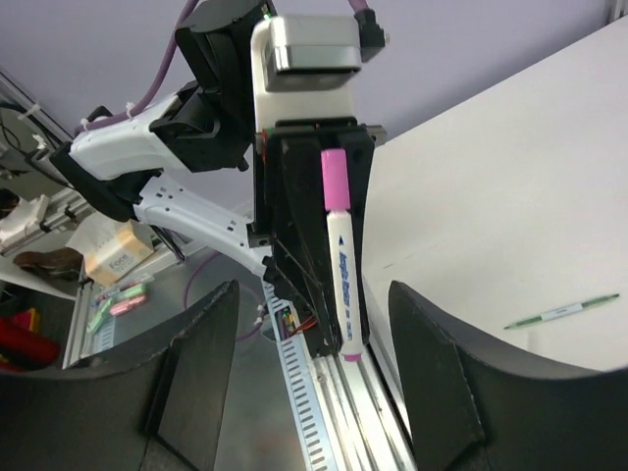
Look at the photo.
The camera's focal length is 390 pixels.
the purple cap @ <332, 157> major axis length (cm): 3
